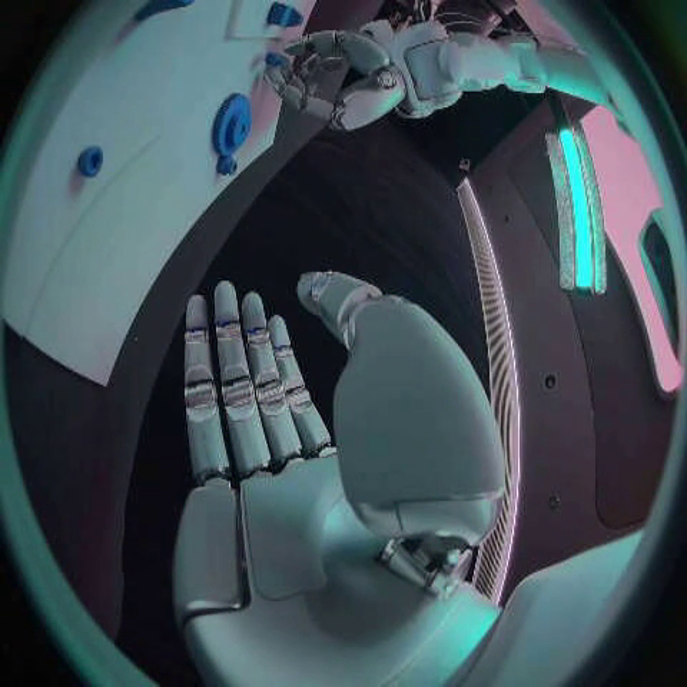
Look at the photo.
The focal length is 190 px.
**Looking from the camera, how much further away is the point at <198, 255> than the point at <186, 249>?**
Subtracting the depth of the point at <186, 249> from that of the point at <198, 255> gives 0.037 meters.

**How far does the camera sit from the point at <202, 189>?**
The point at <202, 189> has a depth from the camera of 0.164 meters.

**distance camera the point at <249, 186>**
Looking through the camera, the point at <249, 186> is about 0.290 meters away.

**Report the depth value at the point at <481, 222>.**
The distance from the camera to the point at <481, 222> is 1.852 meters.

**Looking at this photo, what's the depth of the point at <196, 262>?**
The distance from the camera to the point at <196, 262> comes out to 0.228 meters.

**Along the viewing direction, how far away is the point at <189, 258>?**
The point at <189, 258> sits 0.204 meters from the camera.

